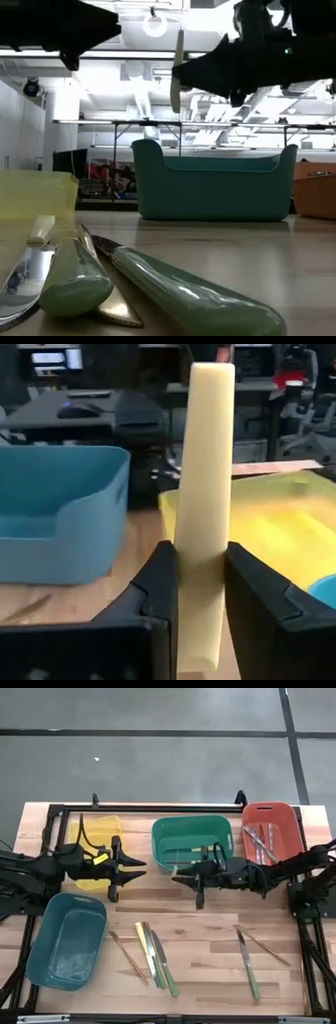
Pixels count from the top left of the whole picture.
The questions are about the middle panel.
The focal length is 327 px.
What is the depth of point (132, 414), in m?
0.502
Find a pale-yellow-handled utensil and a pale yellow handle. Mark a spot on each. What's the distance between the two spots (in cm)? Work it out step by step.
Pale-yellow-handled utensil: pixel (208, 469), depth: about 9.9 cm
Pale yellow handle: pixel (207, 536), depth: about 9.9 cm
Gap across the image: about 2.0 cm
Depth gap = 9.9 - 9.9 = 0.0 cm
Distance = sqrt(gap across the image^2 + depth gap^2) = sqrt(2.0^2 + 0.0^2) = 2.0 cm
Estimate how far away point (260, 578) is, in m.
0.078
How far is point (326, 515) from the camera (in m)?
0.496
